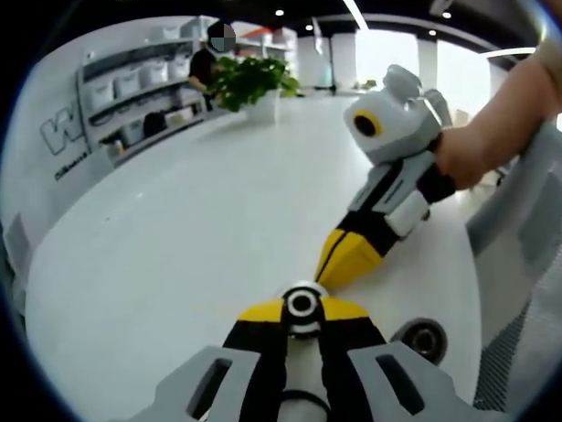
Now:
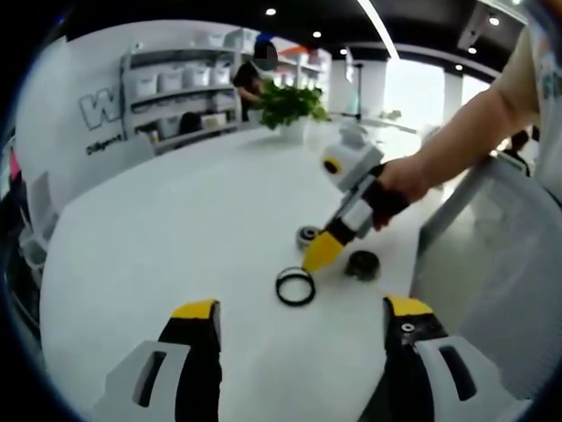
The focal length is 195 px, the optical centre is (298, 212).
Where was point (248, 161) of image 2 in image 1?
[205, 155]
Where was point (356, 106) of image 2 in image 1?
[330, 78]
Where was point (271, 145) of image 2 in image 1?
[239, 129]
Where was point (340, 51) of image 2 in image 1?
[306, 28]
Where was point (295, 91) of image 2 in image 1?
[257, 62]
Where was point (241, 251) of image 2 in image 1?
[189, 336]
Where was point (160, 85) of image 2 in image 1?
[116, 91]
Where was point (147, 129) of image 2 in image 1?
[111, 140]
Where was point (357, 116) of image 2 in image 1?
[332, 88]
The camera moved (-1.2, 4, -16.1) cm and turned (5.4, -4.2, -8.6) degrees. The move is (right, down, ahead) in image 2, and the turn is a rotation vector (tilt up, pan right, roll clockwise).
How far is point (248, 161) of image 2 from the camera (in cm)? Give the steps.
Match in image 1: (205, 155)
Lens distortion: too large to triangulate
Depth ≈ 64.8 cm
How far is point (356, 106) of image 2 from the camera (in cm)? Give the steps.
Match in image 1: (330, 78)
Lens distortion: too large to triangulate
Depth ≈ 191.1 cm
